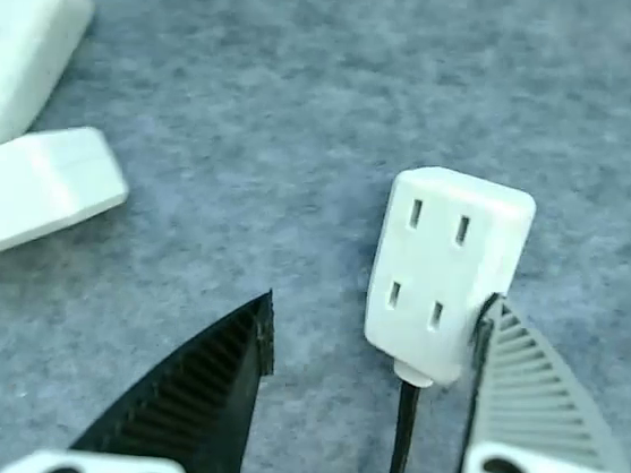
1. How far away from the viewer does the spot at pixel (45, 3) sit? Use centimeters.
10.7
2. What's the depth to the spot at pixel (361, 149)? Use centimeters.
13.5
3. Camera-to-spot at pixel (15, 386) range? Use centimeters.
15.7
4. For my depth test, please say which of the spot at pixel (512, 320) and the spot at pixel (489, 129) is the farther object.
spot at pixel (489, 129)
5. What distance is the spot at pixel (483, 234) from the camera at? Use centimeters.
11.7
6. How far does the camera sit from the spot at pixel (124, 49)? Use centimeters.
12.7
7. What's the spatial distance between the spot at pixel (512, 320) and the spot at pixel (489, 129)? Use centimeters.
5.1
